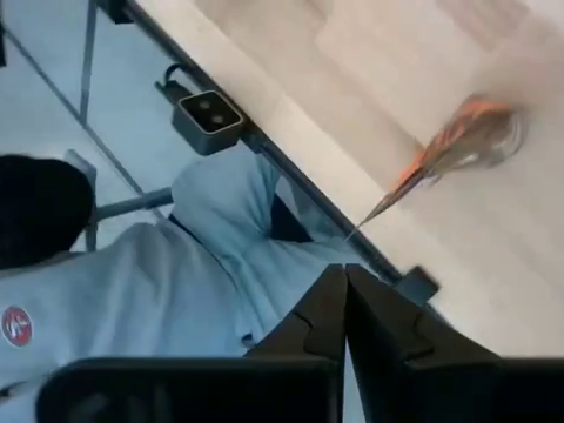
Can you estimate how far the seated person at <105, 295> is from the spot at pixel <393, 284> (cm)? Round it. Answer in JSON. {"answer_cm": 51}
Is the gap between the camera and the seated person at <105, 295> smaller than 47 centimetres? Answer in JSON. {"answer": false}
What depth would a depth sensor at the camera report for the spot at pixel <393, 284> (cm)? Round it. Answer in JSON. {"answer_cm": 31}
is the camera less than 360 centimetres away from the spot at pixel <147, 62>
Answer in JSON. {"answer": true}
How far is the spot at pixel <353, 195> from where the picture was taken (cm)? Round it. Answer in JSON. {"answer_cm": 30}
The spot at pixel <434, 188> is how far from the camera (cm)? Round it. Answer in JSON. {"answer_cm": 26}
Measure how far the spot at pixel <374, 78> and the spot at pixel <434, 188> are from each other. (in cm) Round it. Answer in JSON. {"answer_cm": 9}
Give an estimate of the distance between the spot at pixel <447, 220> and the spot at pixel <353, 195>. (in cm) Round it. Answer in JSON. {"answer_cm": 7}
